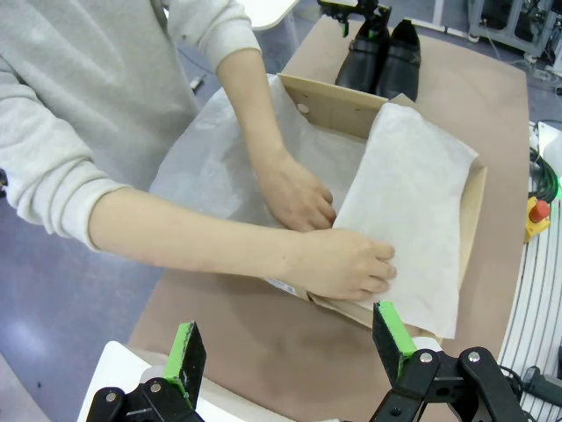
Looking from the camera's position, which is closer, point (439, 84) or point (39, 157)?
point (39, 157)

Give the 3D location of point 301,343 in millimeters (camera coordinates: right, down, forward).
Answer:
(31, 198, 471)

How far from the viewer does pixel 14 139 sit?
0.287 m

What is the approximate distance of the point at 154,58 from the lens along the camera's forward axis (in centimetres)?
47.9

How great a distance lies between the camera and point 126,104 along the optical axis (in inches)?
18.59

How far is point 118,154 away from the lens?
1.698ft

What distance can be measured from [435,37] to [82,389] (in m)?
3.334

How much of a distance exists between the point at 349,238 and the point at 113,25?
0.455m

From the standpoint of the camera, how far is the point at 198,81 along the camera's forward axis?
6.648 ft

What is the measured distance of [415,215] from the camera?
44.9 cm

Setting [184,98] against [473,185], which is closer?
[473,185]

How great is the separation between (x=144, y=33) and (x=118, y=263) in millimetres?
1584

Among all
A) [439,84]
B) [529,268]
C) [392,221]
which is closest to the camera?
[392,221]

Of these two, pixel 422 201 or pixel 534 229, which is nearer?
pixel 422 201

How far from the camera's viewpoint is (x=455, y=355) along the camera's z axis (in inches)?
16.45

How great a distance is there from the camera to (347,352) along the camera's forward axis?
45.3cm

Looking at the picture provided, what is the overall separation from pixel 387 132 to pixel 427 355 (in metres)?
0.411

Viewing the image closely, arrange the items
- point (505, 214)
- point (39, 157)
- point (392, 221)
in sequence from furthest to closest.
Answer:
point (505, 214)
point (392, 221)
point (39, 157)

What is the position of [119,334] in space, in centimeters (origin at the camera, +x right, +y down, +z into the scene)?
(-89.4, 65.4, 152.8)

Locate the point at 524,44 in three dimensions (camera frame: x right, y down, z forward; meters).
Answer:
(1.811, -1.277, 1.620)

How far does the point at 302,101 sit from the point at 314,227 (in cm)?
26.6

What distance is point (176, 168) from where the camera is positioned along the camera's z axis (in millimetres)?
509

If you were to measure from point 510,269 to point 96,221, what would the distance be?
0.628 metres
